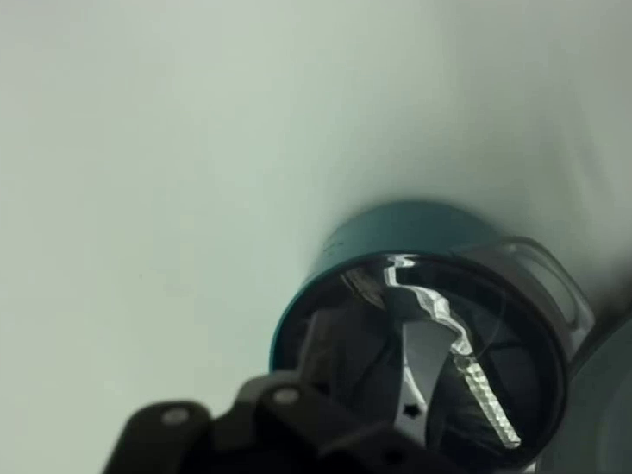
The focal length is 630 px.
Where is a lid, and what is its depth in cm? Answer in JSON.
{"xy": [411, 334], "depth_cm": 22.5}
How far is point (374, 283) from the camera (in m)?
0.223
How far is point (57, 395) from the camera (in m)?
0.368
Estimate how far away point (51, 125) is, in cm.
30.5
